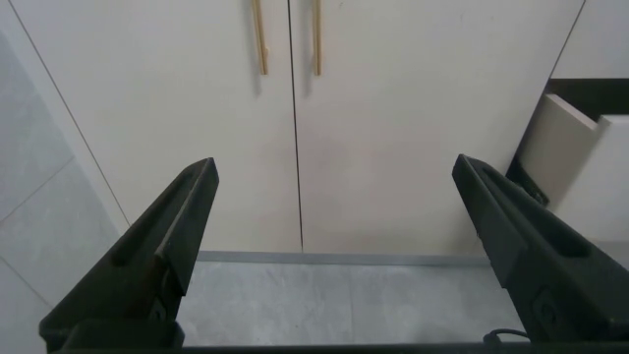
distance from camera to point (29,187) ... 0.537 metres
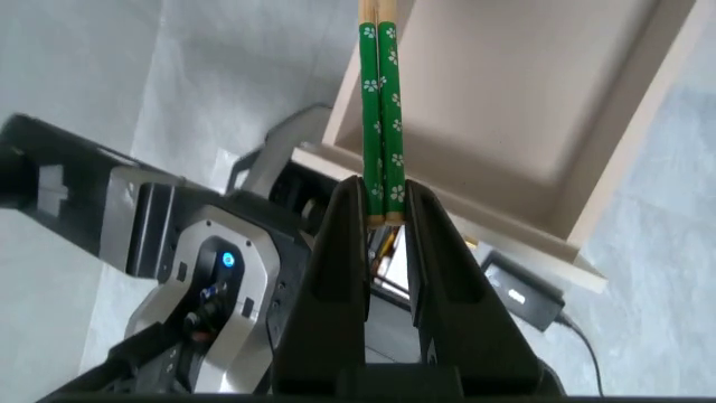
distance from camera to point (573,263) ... 0.403 metres
